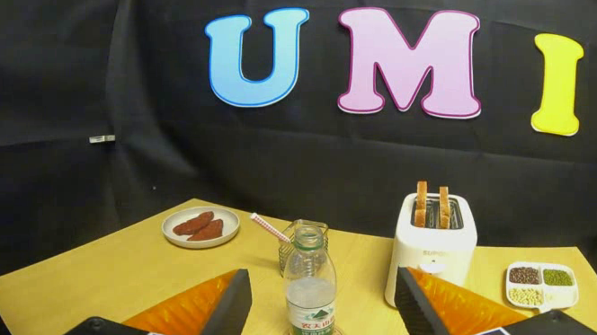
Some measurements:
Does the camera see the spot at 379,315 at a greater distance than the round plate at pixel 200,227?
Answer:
No.
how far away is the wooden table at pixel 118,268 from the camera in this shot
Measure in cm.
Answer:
51.4
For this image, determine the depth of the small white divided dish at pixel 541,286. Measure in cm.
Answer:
34.9
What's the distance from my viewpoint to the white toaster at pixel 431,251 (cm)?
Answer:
34.5
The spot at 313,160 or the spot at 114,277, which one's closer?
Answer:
spot at 114,277
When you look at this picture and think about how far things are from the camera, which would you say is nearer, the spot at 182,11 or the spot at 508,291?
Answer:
spot at 508,291
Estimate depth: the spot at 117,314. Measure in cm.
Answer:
36.8
